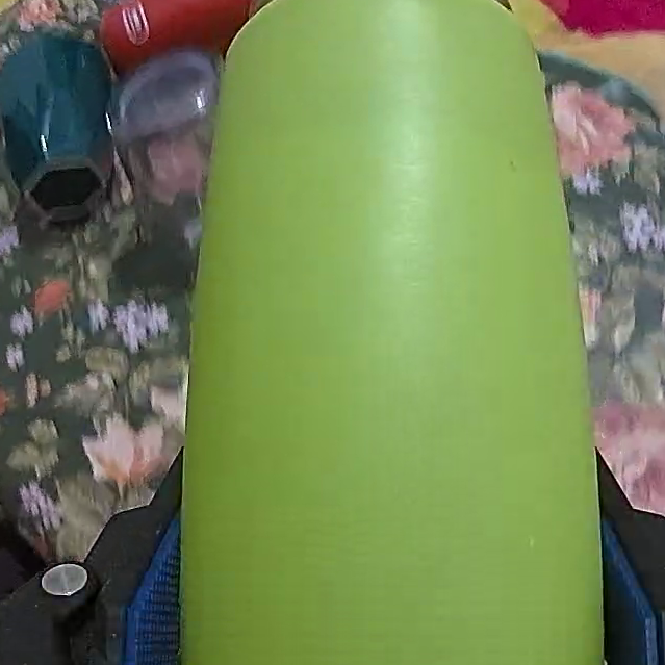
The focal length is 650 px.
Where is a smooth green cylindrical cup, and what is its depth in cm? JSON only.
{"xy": [392, 613], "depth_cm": 6.8}
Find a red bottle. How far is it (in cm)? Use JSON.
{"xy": [202, 11], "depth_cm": 33.4}
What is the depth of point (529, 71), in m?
0.115
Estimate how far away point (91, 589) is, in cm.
7.4
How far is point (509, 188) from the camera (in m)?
0.098
